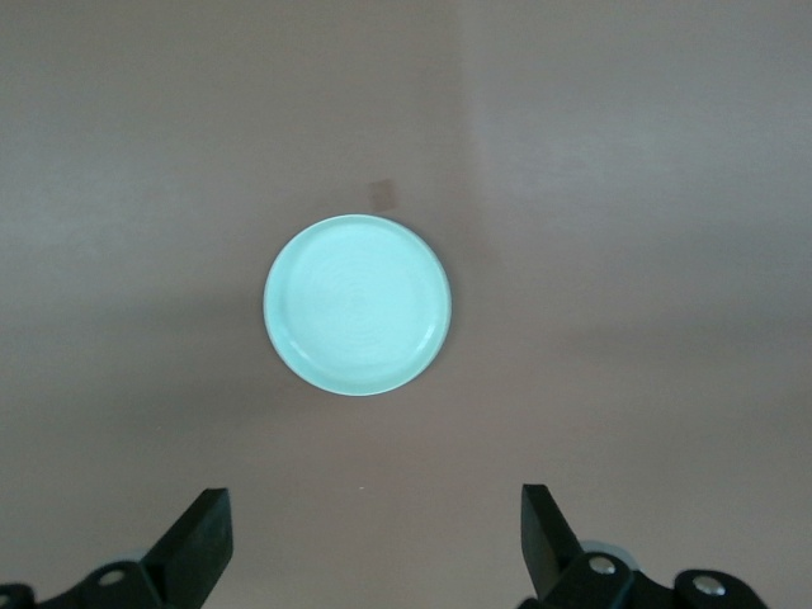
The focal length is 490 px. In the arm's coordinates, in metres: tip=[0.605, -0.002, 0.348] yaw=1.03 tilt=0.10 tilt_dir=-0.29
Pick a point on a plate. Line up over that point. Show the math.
Plate: pixel (357, 288)
Spot straight below the gripper: (391, 307)
Offset right in the picture ~ -0.035 m
Offset up in the picture ~ 0.021 m
Picture right, in the arm's axes = (cos(yaw), sin(yaw)) = (cos(1.03), sin(1.03)) = (0.515, 0.857)
Picture up, in the arm's axes = (-sin(yaw), cos(yaw)) = (-0.857, 0.515)
Move = offset right * picture right + offset up * picture up = -0.035 * (0.515, 0.857) + 0.021 * (-0.857, 0.515) = (-0.036, -0.019) m
Target = tip + move = (0.605, -0.002) + (-0.036, -0.019) = (0.569, -0.021) m
Length of the move = sqrt((-0.036)**2 + (-0.019)**2) = 0.041 m
Lined up already (within 0.02 m)? 0.041 >= 0.02, so no
